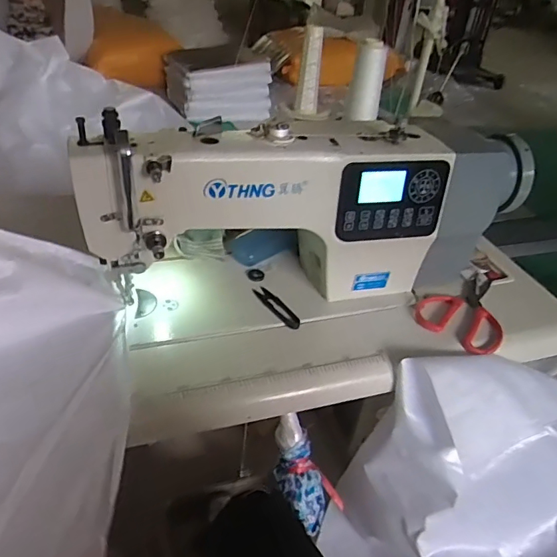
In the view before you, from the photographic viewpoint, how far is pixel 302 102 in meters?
1.060

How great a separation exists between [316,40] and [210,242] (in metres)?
0.527

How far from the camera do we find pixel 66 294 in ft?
1.905

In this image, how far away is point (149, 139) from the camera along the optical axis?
54.3 cm

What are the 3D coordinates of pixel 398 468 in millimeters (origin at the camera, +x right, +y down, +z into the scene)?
(166, 264, 673)

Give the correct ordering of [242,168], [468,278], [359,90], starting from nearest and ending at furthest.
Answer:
[242,168] < [468,278] < [359,90]

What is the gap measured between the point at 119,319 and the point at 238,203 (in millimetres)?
217

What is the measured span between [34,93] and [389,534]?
1160 mm

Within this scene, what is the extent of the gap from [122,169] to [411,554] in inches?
25.87

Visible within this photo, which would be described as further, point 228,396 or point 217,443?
point 217,443

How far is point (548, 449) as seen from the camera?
656mm

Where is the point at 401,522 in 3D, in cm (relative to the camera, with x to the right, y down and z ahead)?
(17.7, 35.1, 70.0)

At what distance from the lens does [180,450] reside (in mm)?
1275

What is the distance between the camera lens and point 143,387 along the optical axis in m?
0.720

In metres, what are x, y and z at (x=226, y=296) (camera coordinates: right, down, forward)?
(-0.077, 0.027, 0.723)

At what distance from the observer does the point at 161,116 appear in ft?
5.594

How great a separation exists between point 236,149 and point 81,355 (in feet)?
0.972

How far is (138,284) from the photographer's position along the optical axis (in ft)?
2.500

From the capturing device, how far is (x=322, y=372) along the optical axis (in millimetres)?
608

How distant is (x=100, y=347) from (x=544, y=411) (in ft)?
1.932

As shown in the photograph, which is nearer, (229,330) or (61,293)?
(61,293)

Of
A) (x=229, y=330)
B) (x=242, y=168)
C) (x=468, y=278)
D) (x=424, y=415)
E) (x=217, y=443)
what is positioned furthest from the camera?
(x=217, y=443)
